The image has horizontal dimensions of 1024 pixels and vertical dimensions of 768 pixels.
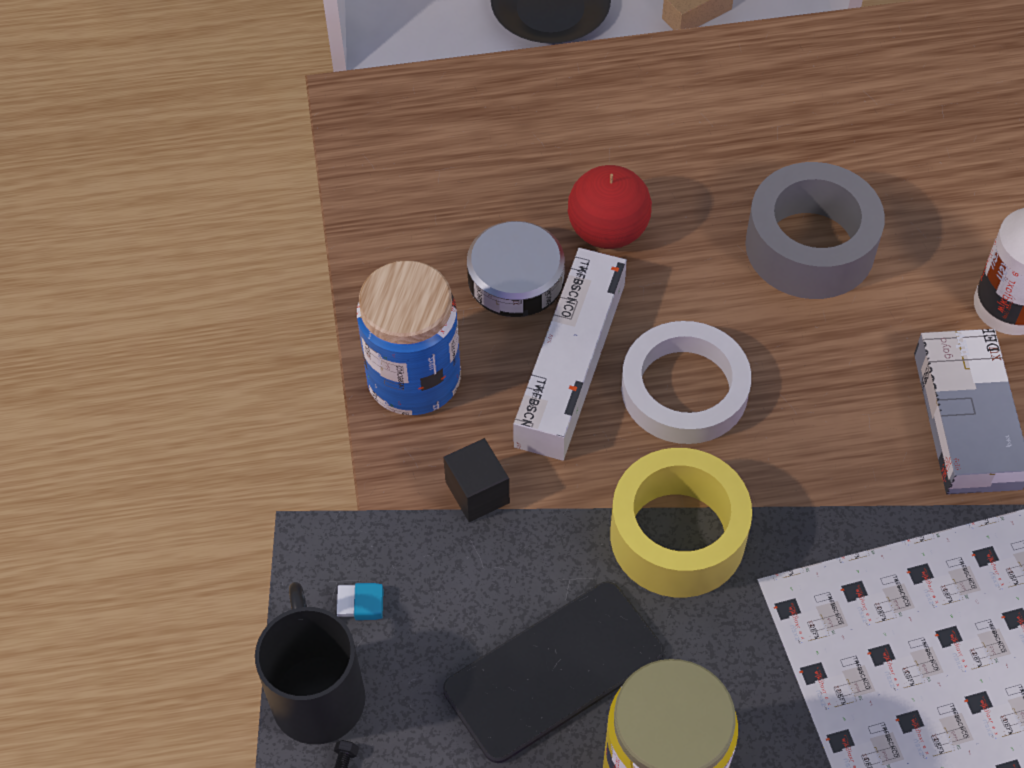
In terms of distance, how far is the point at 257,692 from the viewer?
7.125 feet

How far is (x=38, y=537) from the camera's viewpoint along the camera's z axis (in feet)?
7.534

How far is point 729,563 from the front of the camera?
4.198 ft

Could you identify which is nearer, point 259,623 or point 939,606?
point 939,606

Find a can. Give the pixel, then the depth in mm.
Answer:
(515,269), 1429 mm

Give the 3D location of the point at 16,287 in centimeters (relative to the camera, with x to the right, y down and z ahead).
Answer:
(-75.5, -14.7, 252.5)

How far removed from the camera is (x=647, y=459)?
51.66 inches

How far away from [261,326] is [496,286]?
112.2cm

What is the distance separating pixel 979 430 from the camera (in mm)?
1341

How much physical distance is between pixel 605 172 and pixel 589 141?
0.377ft

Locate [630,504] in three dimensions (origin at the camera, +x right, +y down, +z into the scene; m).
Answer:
(0.092, 0.094, 1.291)

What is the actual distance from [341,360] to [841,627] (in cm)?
47.4

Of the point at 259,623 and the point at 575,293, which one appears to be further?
the point at 259,623

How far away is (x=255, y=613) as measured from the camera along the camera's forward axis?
2.232m

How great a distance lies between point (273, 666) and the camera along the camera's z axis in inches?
48.62

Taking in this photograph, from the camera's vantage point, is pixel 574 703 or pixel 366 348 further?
pixel 366 348

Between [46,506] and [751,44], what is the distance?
48.82 inches

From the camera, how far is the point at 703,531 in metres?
1.331

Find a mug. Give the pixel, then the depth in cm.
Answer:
(307, 668), 126.8 cm
